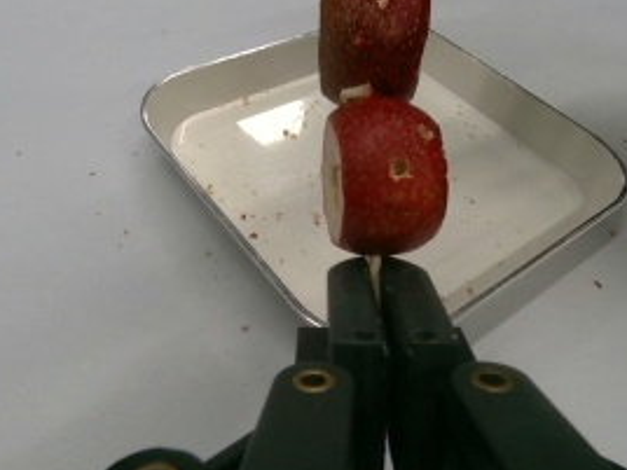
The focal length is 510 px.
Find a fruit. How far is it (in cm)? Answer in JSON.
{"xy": [384, 164], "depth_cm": 8.3}
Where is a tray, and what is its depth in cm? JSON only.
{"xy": [235, 113], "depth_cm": 22.1}
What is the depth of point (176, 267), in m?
0.171
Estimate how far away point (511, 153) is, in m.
0.221
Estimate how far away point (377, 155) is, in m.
0.083
